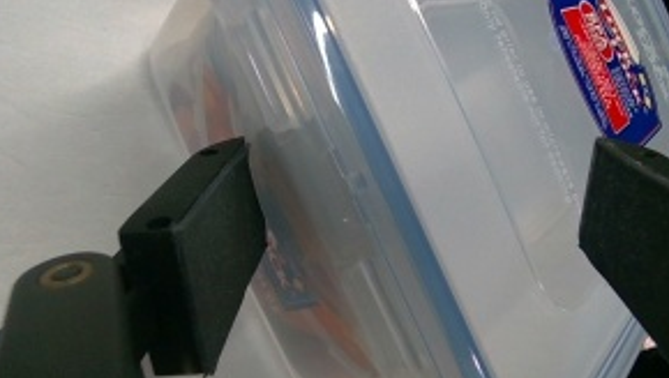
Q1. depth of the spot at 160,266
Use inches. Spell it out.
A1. three inches

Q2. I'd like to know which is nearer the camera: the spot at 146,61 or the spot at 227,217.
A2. the spot at 227,217

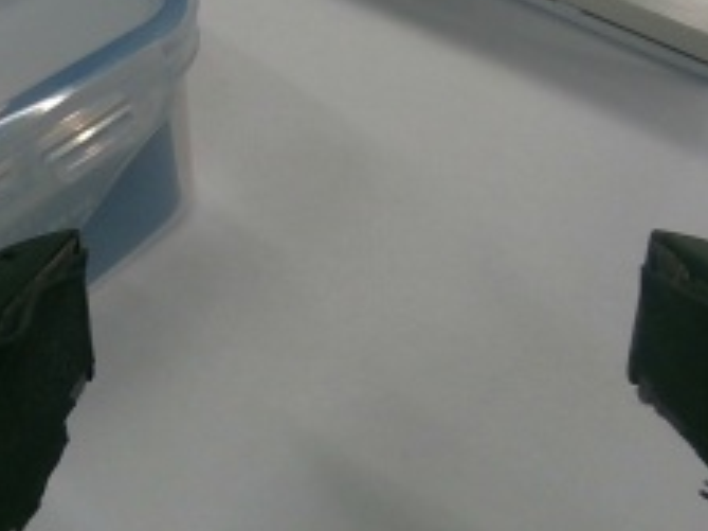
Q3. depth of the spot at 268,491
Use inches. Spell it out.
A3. six inches

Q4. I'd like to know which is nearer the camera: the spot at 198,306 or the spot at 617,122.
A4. the spot at 198,306

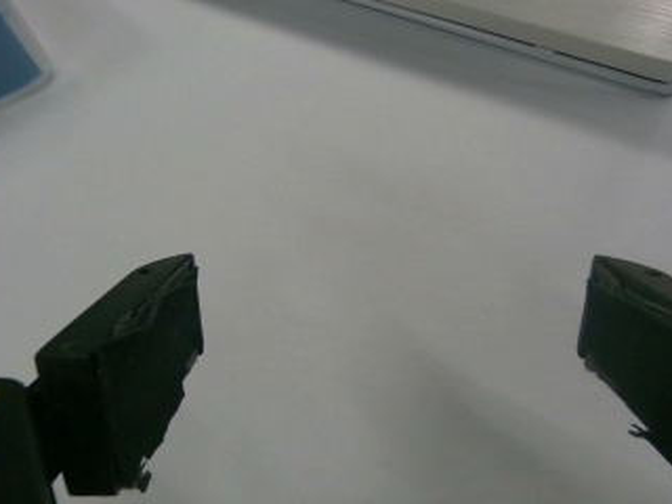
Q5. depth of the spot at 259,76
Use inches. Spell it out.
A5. nine inches

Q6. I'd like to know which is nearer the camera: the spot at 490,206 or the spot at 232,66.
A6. the spot at 490,206

